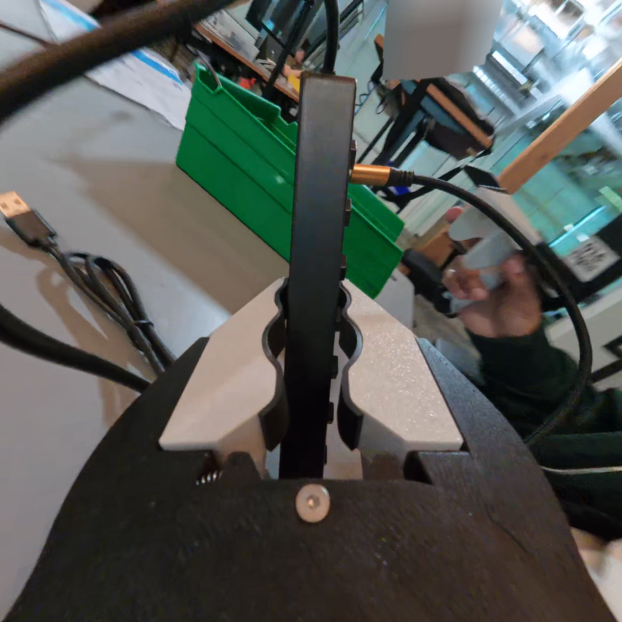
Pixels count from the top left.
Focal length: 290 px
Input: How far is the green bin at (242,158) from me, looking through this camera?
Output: That's 30.8 cm.
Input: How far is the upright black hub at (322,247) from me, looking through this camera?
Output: That's 10.8 cm.
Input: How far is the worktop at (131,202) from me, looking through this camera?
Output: That's 24.9 cm.
